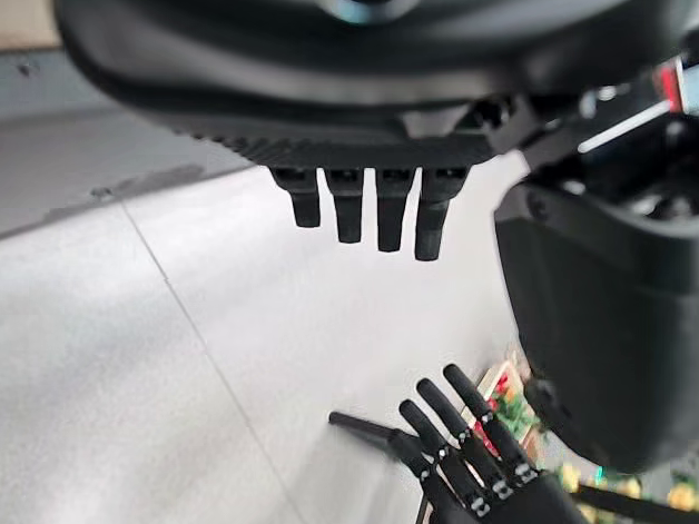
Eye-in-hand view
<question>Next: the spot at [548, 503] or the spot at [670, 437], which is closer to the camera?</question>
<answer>The spot at [670, 437].</answer>
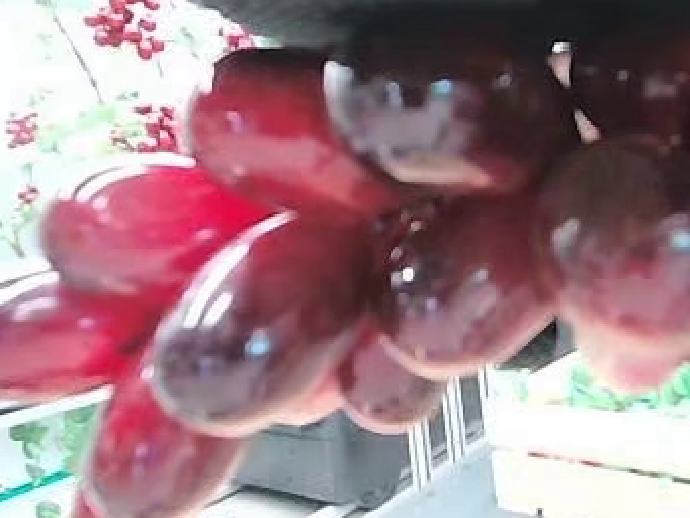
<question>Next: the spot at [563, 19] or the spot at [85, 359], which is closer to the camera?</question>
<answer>The spot at [563, 19].</answer>
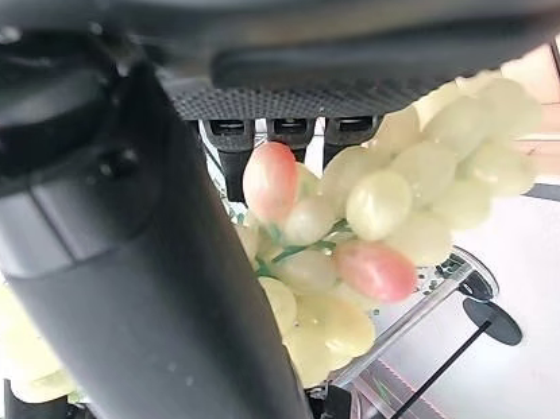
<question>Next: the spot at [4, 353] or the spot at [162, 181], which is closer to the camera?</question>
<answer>The spot at [162, 181].</answer>
